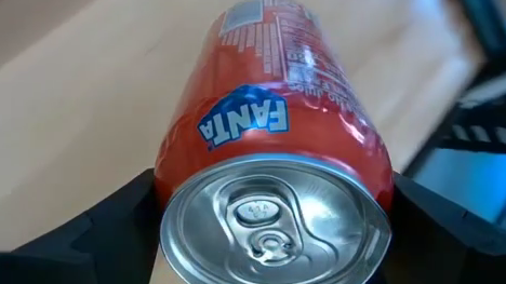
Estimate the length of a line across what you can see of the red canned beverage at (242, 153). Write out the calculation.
Actual size ≈ 5.7 cm
Endpoints: (159, 153), (386, 153)
Size in pixels = 386 - 159 = 227 px
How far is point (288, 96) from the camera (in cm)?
8.2
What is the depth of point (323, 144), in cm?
7.6
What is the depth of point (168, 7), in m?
0.40
